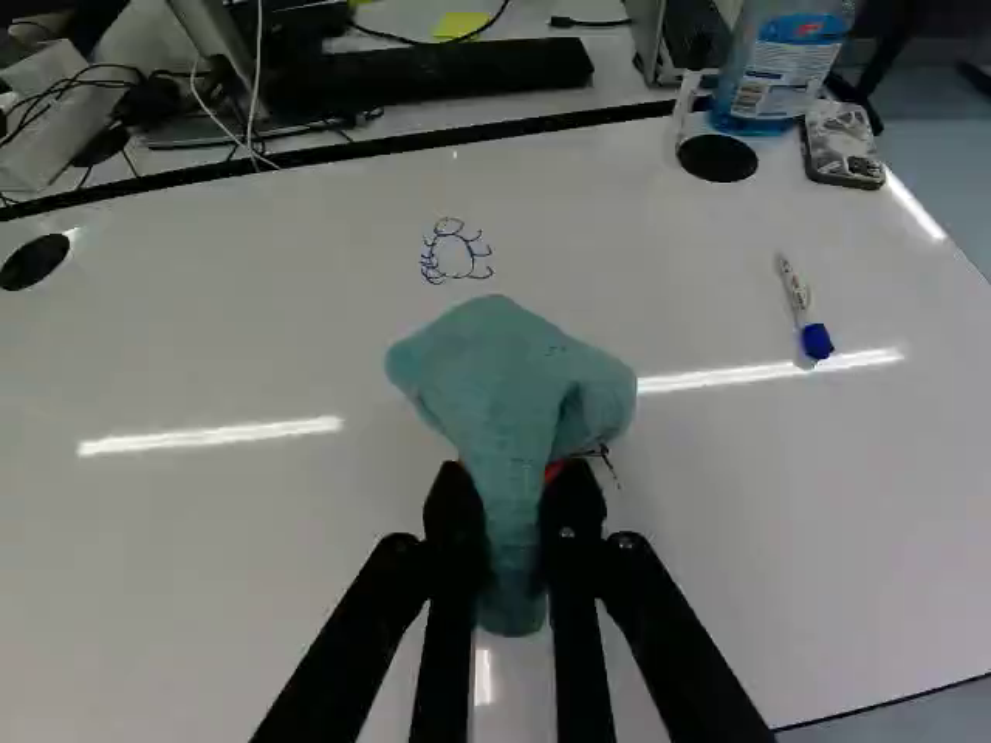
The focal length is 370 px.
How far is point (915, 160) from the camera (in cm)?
151.4
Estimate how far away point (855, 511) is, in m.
0.257
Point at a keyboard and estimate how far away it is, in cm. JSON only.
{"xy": [356, 81], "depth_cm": 48.3}
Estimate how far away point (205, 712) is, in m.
0.224
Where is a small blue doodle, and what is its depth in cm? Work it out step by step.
Position in the image: (452, 256)
Opposite edges: (422, 253), (486, 246)
Size in pixels = sqrt((486 - 422)^2 + (253 - 246)^2) = 64 px
Real size ≈ 6.9 cm
Distance from the camera = focal length * real size / size in pixels = 370 * 6.9 / 64 = 39.9 cm
